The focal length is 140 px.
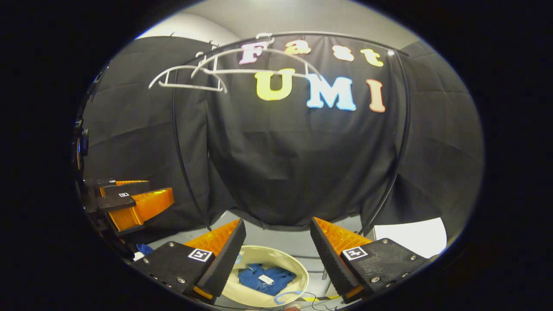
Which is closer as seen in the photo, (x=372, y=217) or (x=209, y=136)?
(x=372, y=217)

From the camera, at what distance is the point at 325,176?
95.3 cm

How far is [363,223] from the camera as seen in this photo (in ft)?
3.488

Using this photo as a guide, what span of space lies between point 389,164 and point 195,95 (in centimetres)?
169.9

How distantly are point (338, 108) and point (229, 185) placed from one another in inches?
43.03

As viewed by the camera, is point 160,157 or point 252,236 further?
point 252,236

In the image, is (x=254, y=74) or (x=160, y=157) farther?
(x=254, y=74)

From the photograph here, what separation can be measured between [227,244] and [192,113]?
3.687 feet

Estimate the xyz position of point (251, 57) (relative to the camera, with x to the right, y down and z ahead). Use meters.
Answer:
(-0.231, -1.015, 0.887)

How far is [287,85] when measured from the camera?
0.851 metres

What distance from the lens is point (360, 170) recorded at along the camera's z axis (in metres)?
0.927

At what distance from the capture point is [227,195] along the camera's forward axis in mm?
1138

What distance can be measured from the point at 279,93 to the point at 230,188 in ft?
3.084

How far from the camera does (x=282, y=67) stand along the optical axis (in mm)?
874

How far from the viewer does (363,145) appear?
0.873m

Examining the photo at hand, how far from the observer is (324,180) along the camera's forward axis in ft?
3.170

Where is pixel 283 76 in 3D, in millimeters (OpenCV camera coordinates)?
(45, -681, 849)
